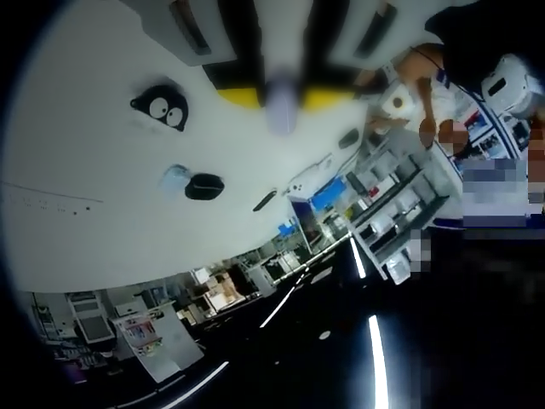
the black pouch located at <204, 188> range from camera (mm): 330
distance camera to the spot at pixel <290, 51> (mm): 203
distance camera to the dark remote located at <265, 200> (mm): 628
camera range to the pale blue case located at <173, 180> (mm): 260
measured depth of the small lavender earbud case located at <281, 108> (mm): 103
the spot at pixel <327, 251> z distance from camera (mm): 5831
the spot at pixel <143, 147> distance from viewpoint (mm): 193
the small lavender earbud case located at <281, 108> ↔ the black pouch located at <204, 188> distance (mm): 272
